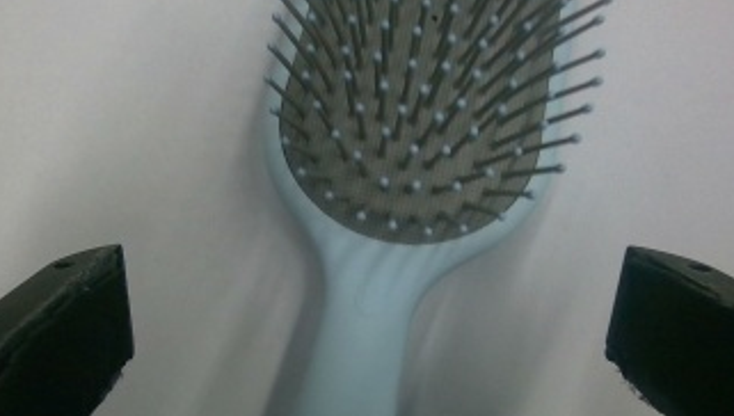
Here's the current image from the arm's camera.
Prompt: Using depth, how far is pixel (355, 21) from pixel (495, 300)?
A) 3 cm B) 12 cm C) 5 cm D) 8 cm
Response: D) 8 cm

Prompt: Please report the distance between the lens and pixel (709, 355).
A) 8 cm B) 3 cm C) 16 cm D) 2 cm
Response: A) 8 cm

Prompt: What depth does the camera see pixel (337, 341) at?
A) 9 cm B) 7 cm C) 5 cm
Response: A) 9 cm

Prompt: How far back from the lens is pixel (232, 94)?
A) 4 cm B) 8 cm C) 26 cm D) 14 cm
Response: D) 14 cm

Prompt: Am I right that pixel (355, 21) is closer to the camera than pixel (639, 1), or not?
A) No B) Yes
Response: B) Yes

